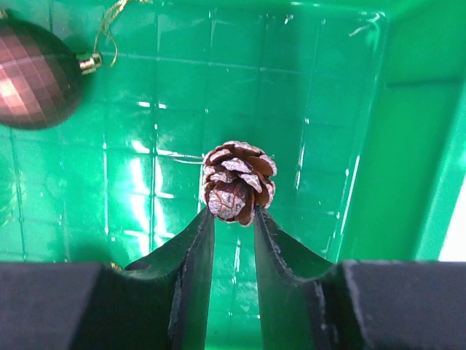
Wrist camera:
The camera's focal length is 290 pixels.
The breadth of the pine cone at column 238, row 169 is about 3.4 cm.
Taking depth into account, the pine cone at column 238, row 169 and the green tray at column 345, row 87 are 7.3 cm apart.
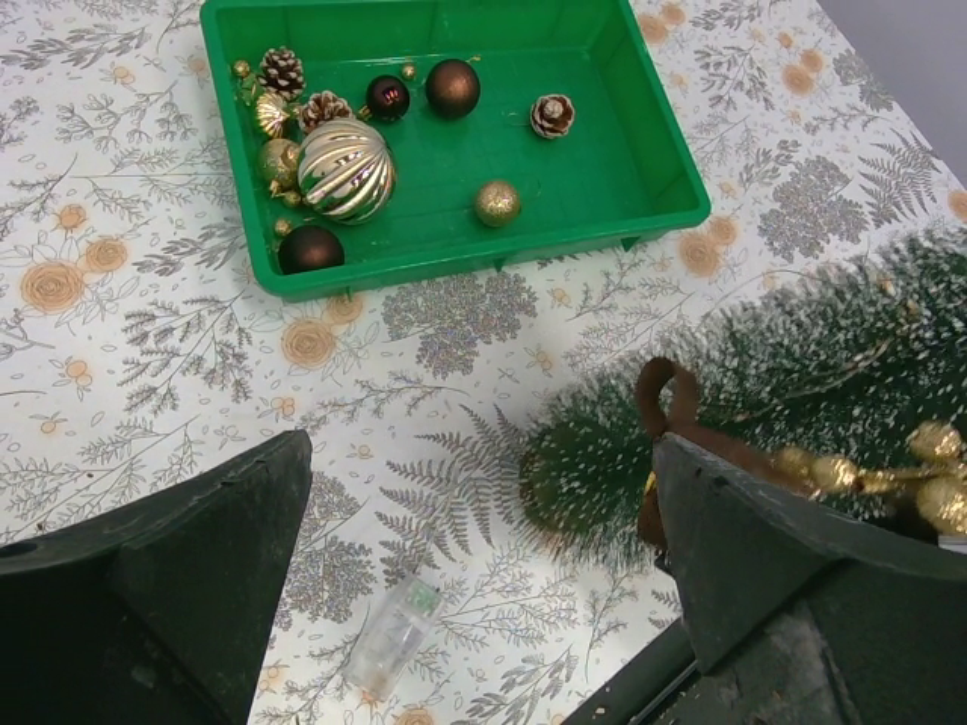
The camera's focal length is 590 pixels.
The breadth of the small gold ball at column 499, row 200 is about 3.7 cm.
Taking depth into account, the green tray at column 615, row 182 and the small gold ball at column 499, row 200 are 14.0 cm apart.
